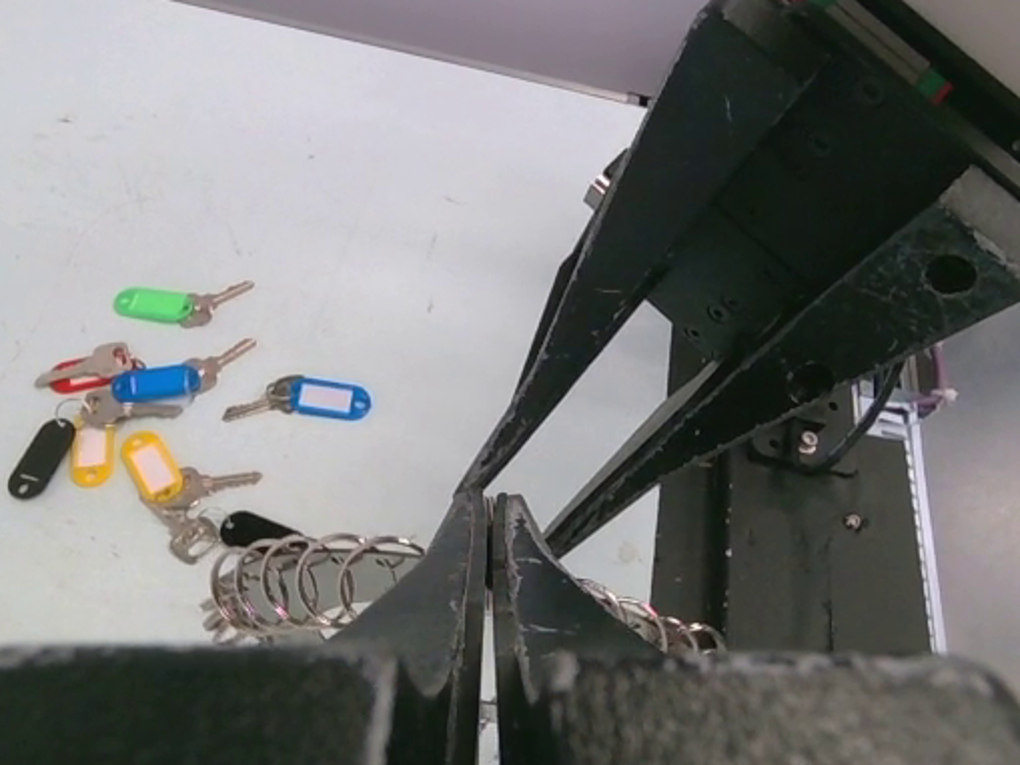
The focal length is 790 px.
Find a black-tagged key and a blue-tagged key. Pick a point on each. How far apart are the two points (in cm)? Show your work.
Black-tagged key: at (53, 441), depth ≈ 42.6 cm
Blue-tagged key: at (181, 379), depth ≈ 45.3 cm
Offset in the image plane ≈ 7.0 cm
Depth offset = 45.3 - 42.6 = 2.7 cm
Total distance = sqrt(offset in the image plane^2 + depth offset^2) = sqrt(7.0^2 + 2.7^2) = 7.5 cm
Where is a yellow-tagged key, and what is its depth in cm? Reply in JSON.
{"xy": [155, 471], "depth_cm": 42.8}
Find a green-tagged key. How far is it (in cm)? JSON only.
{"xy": [181, 309], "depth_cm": 48.6}
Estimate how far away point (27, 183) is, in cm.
53.1
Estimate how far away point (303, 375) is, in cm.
47.8
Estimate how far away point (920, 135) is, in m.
0.131
